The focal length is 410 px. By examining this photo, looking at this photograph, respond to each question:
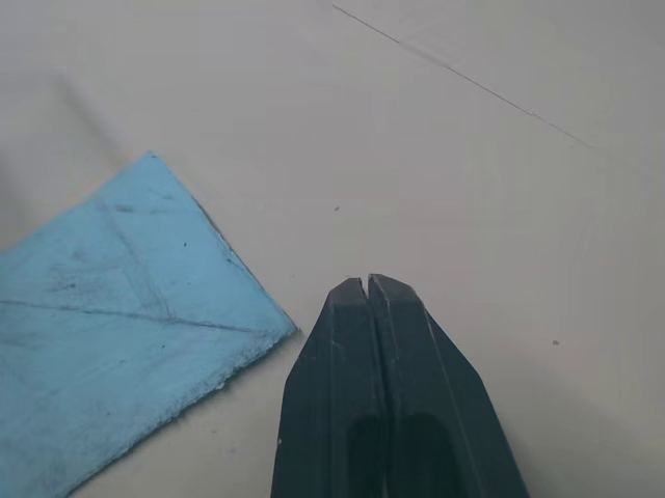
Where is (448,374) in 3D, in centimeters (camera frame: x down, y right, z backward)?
(2.1, 1.9, -6.5)

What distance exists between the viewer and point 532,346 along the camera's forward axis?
0.318ft

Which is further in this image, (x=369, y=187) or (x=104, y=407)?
(x=369, y=187)

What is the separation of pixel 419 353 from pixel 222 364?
52mm

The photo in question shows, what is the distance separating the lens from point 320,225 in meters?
0.126

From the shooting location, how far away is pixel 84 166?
150 mm

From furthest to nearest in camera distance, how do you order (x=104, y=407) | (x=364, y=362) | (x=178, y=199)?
(x=178, y=199), (x=104, y=407), (x=364, y=362)

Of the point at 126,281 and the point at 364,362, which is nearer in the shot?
the point at 364,362

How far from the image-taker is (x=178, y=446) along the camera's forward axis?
9.0 cm

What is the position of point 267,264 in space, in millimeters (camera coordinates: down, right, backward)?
(5, -19, -118)

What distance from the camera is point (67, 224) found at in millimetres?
130

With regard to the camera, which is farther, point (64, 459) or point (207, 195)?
point (207, 195)

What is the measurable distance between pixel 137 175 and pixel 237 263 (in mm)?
58

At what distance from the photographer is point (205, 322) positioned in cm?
10.6

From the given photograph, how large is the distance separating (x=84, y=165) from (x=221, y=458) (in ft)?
0.392

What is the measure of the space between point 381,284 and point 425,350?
20 millimetres

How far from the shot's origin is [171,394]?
95 mm

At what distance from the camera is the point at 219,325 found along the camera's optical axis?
0.344ft

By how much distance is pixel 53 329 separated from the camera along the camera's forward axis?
0.106 metres

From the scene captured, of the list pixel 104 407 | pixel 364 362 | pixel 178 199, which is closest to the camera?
pixel 364 362

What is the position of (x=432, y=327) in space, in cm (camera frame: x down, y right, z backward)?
(1.5, 1.8, -7.3)

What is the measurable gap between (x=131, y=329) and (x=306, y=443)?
0.069m

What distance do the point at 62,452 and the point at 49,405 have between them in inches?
0.49
